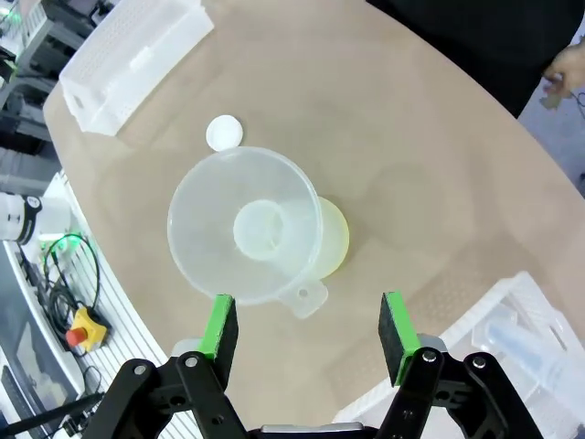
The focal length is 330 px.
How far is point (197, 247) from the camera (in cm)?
22.4
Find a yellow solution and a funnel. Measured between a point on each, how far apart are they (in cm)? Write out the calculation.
Yellow solution: at (335, 240), depth ≈ 37.4 cm
Funnel: at (248, 230), depth ≈ 25.9 cm
Gap in the image plane ≈ 8.4 cm
Depth gap = 37.4 - 25.9 = 11.5 cm
Straight-line distance = √(gap in the image plane² + depth gap²) = √(8.4² + 11.5²) = 14.2 cm
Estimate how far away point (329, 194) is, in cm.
41.5
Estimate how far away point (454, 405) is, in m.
0.095
